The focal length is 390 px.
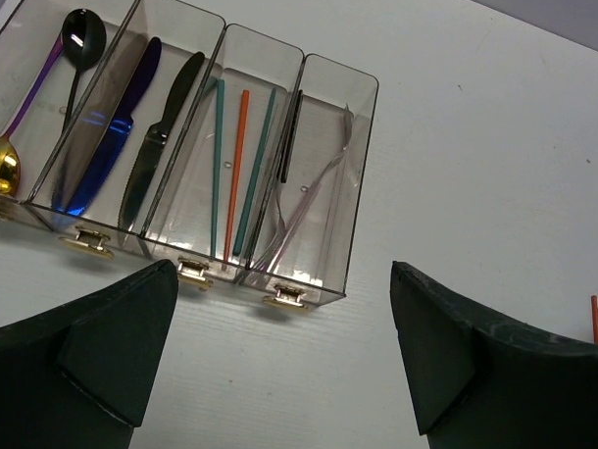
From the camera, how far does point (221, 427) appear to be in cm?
30.4

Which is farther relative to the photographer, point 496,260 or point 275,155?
point 496,260

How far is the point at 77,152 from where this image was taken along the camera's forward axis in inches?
13.20

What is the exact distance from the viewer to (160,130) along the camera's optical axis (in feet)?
1.20

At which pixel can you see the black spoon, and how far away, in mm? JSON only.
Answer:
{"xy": [83, 31], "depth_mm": 357}

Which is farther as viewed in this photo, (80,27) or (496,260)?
(496,260)

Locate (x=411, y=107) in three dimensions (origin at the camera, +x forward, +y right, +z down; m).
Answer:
(0.465, 0.136, -0.141)

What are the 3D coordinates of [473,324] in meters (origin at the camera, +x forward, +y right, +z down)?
(0.084, 0.038, 0.022)

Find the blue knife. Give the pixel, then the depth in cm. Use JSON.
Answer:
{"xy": [99, 149], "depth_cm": 34.5}

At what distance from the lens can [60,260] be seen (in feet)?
1.02

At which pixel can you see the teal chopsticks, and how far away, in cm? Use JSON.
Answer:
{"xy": [218, 154], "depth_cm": 37.4}

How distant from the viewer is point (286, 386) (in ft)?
1.07

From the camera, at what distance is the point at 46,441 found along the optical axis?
0.08m

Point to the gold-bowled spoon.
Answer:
(1, 169)

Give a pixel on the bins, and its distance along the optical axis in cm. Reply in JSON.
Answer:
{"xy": [355, 188], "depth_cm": 37.2}

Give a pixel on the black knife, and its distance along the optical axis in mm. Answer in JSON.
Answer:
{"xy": [164, 129], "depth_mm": 367}

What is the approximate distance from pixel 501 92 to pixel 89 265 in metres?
0.53

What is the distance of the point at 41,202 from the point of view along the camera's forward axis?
0.934 feet

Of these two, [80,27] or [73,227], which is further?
[80,27]

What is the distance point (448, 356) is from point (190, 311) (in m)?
0.27

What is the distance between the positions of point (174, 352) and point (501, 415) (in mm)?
289

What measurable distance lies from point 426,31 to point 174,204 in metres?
0.41

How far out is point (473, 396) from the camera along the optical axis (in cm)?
7.9
